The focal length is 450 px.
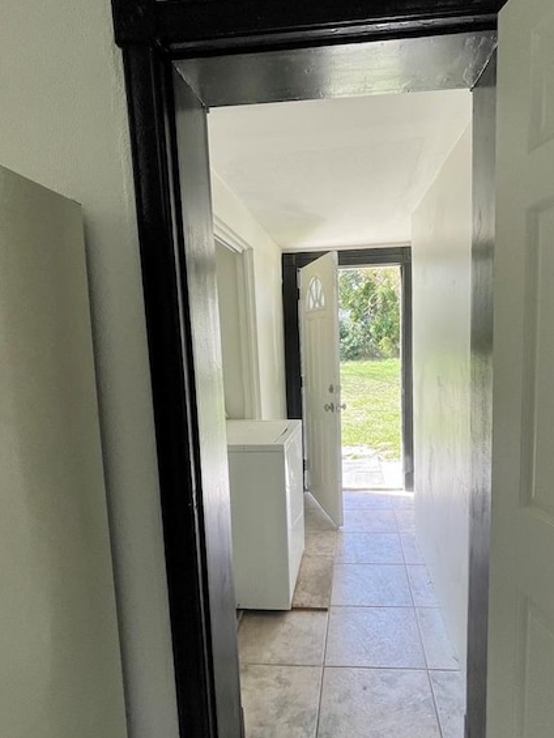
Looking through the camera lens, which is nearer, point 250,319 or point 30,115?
point 30,115

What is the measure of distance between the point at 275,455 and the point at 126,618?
1.20 metres

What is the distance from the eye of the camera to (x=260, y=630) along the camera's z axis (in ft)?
7.24

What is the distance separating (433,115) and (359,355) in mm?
3040

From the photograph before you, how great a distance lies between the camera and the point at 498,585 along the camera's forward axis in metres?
0.93

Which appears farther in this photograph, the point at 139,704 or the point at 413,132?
the point at 413,132

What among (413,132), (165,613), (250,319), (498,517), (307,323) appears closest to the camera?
(498,517)

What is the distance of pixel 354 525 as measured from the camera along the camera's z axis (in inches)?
135

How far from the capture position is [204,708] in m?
1.11

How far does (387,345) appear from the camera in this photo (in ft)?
14.6

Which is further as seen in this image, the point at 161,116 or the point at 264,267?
the point at 264,267

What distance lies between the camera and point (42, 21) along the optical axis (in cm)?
105

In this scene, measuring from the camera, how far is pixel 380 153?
2056 millimetres

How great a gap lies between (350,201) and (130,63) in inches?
77.9

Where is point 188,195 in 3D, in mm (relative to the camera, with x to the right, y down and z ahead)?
(-203, -410, 1116)

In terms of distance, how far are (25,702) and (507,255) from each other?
1.23 meters

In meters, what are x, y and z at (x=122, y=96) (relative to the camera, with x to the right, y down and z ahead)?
(-0.33, -0.59, 1.05)

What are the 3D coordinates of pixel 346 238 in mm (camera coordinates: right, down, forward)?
(614, -1090, 3821)

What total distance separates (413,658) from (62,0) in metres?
2.48

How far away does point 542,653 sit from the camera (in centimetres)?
78

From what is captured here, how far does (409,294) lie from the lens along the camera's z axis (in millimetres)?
4022

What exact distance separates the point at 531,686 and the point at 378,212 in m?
2.78

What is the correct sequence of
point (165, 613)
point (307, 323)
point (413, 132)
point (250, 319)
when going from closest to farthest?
1. point (165, 613)
2. point (413, 132)
3. point (250, 319)
4. point (307, 323)
